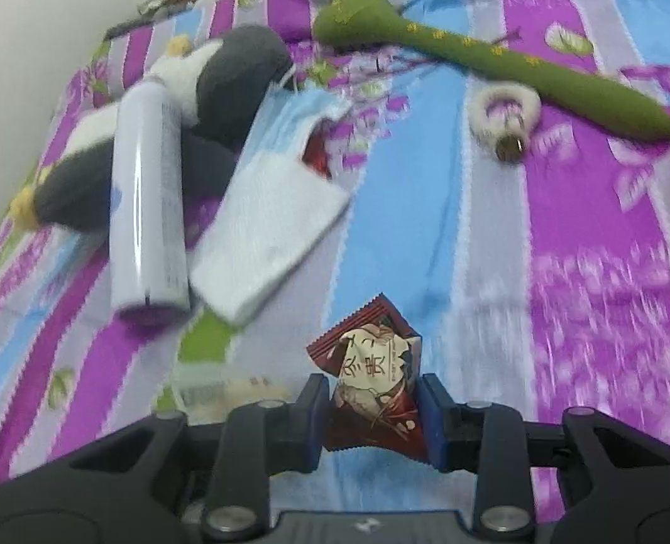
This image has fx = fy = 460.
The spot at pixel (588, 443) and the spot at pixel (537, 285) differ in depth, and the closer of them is the spot at pixel (588, 443).
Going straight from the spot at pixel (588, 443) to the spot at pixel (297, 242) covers 9.9 inches.
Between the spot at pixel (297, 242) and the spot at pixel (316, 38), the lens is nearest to the spot at pixel (297, 242).
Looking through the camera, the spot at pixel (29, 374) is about 14.0 inches away.
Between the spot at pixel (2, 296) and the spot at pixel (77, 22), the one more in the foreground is the spot at pixel (2, 296).
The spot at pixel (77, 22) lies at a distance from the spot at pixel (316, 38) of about 51.0 inches.
